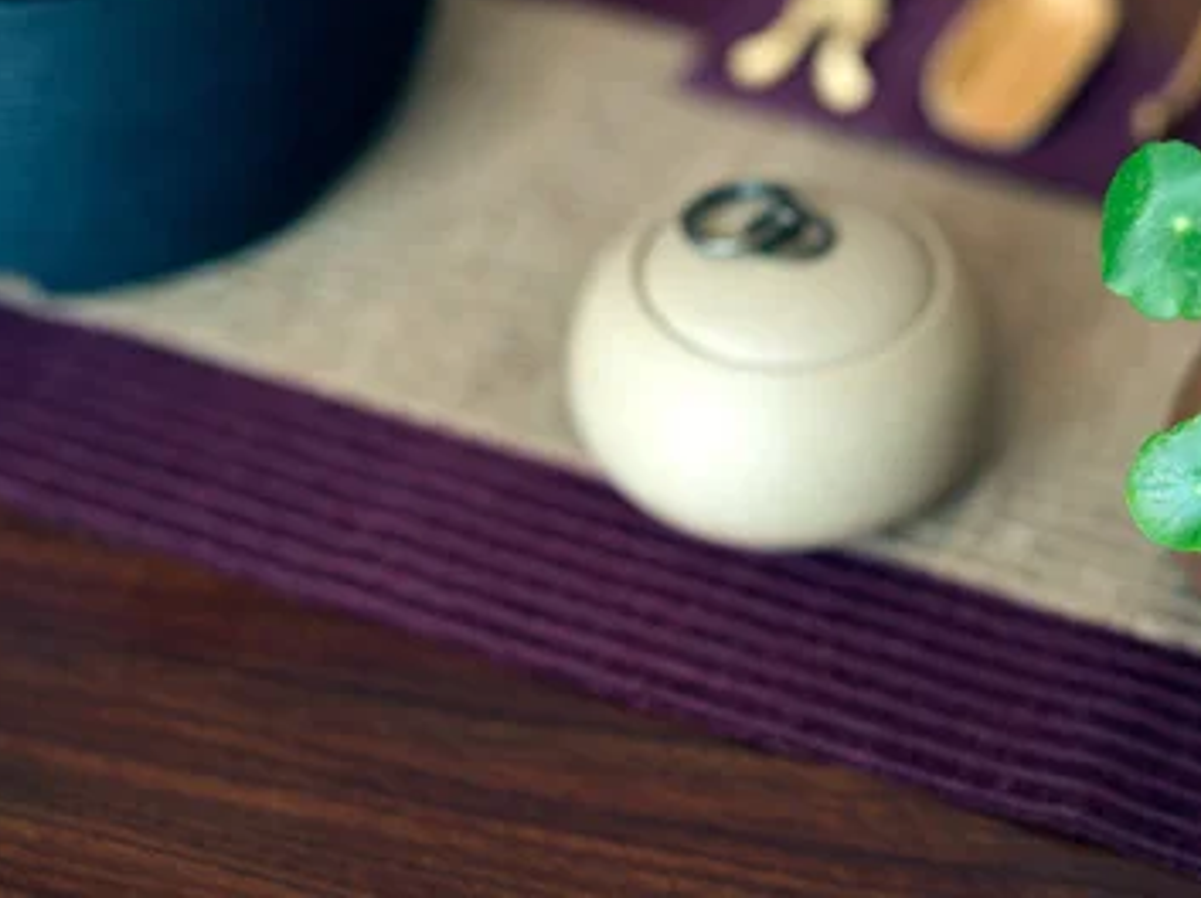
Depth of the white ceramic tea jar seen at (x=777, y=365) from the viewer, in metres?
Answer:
0.697 metres.
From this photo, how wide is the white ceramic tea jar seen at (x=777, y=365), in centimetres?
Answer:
That'd be about 9.6 centimetres.
